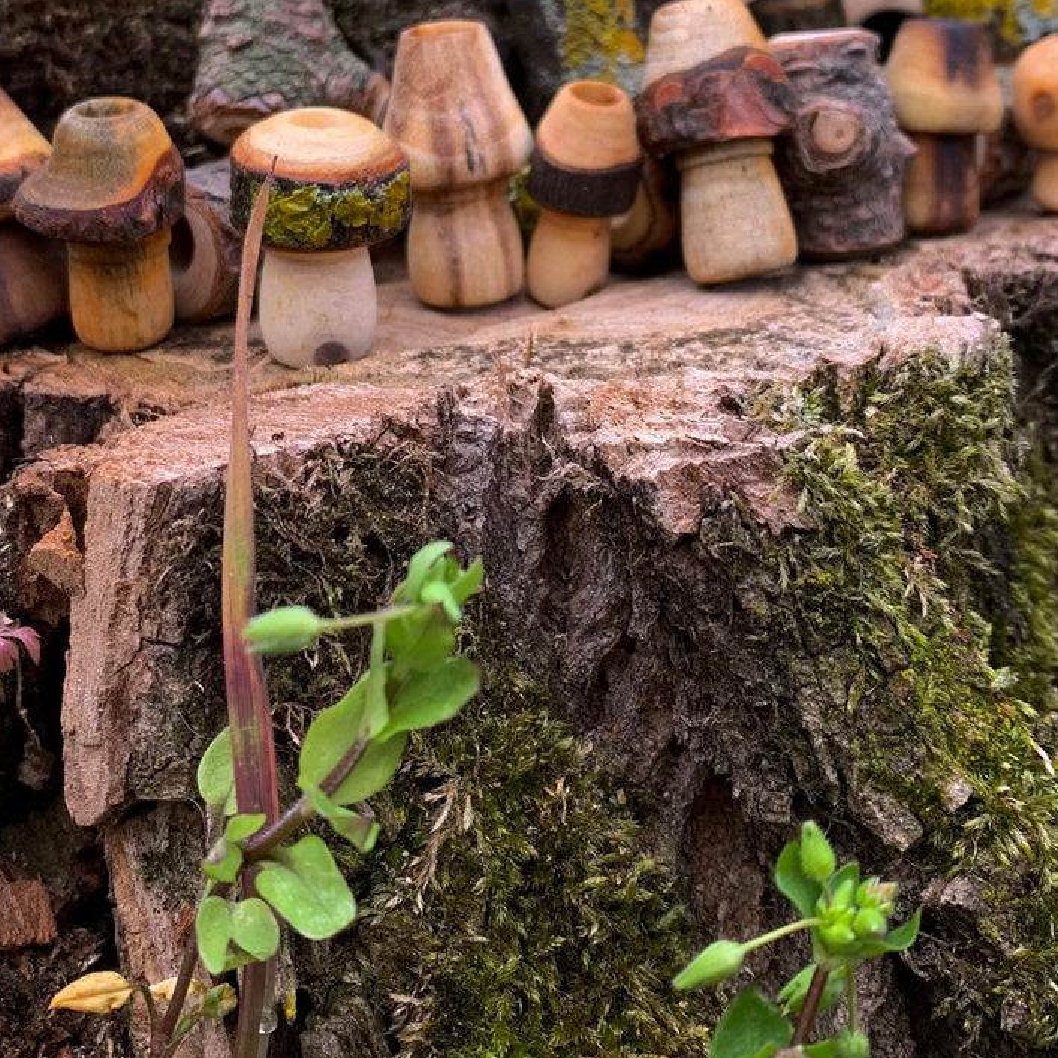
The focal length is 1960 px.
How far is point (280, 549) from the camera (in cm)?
24.5
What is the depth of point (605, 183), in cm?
29.8
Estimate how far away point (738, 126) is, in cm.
29.8
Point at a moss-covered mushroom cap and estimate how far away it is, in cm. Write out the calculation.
Position in the image: (320, 180)
Edges: (232, 165), (410, 198)
Apparent size = √((410 − 232)² + (198 − 165)²) = 181 px
True size ≈ 2.5 cm
Depth = focal length × true size ÷ apparent size = 1960 × 2.5 ÷ 181 = 27.1 cm
